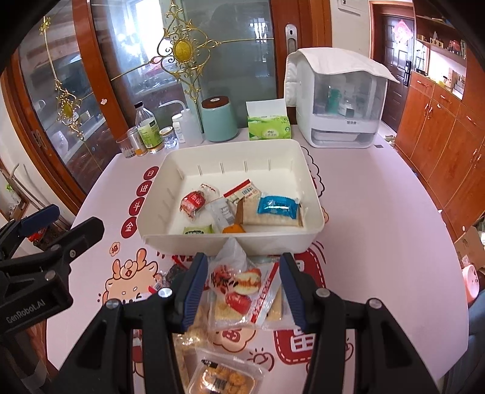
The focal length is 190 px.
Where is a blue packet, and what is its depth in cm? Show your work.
Position in the image: (282, 205)
Edge pixels: (259, 203), (297, 209)
Size in pixels = sqrt((297 - 259)^2 + (209 - 203)^2) = 38 px
Physical size ≈ 7.2 cm
Distance from the camera = focal length * physical size / size in pixels = 190 * 7.2 / 38 = 36.0 cm
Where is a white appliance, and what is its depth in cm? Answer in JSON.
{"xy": [336, 88], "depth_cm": 36.3}
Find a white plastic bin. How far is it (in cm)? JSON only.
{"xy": [275, 164], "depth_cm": 44.3}
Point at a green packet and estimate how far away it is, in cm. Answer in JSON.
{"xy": [268, 128], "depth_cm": 50.8}
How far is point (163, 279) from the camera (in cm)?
30.8
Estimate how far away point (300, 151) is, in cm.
36.2
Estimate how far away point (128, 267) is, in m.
0.328
